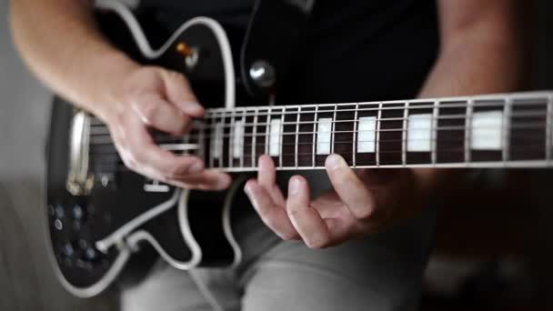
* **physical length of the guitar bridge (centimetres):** 8.9
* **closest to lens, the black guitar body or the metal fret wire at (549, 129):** metal fret wire
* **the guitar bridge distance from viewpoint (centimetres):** 93.4
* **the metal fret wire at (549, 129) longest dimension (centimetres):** 4.2
